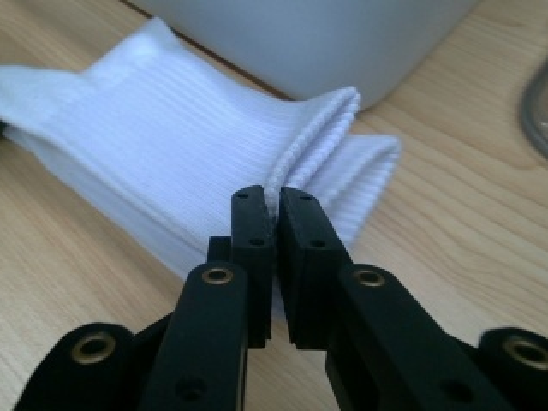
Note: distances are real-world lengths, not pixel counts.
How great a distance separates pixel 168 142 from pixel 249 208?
0.232ft

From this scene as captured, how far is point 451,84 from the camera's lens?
0.664 ft

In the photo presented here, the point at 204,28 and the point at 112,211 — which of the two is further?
the point at 204,28

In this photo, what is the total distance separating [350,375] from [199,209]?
0.074 m

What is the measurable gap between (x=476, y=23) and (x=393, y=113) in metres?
0.100

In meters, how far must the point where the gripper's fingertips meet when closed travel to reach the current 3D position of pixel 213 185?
0.032

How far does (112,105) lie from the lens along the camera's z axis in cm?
15.6

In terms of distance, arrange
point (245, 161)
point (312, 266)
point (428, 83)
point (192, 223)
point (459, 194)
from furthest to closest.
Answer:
point (428, 83)
point (459, 194)
point (245, 161)
point (192, 223)
point (312, 266)

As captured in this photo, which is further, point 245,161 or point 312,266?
point 245,161

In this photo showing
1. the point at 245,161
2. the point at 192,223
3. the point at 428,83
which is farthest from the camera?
the point at 428,83

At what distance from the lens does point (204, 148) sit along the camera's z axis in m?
0.147

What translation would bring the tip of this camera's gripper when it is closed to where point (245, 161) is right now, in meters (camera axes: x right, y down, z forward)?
(-0.010, -0.023, 0.030)

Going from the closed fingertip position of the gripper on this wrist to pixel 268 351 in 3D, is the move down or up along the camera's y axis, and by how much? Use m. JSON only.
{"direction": "down", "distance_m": 0.043}

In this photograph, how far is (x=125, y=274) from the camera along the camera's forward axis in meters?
0.134

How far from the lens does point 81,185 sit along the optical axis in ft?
0.464

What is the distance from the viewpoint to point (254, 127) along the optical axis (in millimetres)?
157

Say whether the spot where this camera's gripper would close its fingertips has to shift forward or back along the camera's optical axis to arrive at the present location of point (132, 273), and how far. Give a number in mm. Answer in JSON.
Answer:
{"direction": "forward", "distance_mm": 20}

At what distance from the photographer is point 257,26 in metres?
0.156

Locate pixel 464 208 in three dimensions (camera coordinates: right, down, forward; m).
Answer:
(0.080, 0.001, 0.164)

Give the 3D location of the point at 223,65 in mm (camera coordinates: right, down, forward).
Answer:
(-27, -73, 193)

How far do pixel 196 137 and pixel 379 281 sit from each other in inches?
4.06

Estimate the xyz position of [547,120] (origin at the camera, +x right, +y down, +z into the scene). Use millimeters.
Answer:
(131, -41, 192)

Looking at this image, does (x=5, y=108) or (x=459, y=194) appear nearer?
(x=5, y=108)

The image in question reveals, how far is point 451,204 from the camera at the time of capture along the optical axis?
0.541 ft

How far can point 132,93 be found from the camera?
6.35 inches

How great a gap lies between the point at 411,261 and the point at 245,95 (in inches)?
3.94
